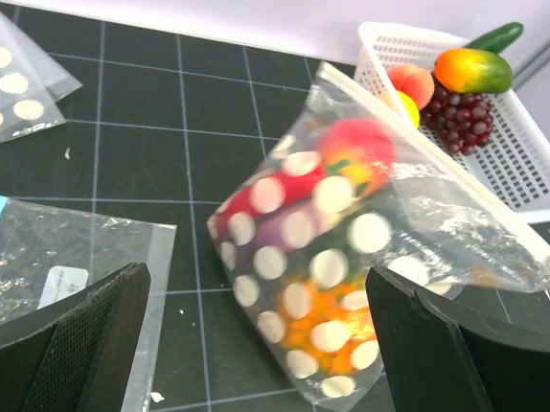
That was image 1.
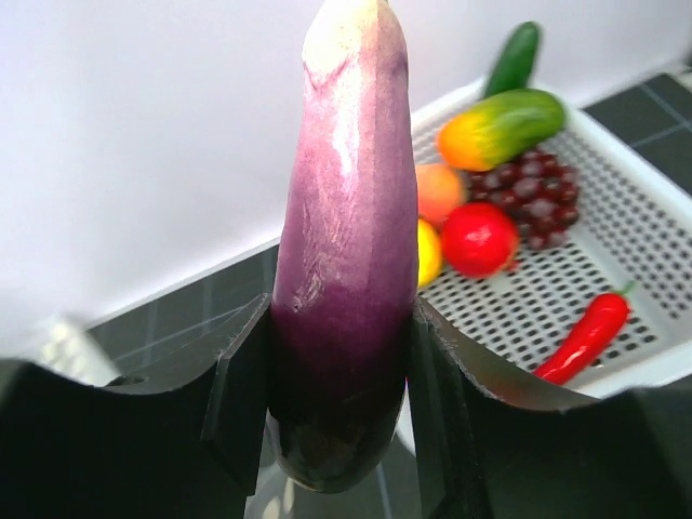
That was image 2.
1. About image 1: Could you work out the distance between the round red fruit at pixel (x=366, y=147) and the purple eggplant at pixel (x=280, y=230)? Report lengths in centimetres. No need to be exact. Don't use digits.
Nine centimetres.
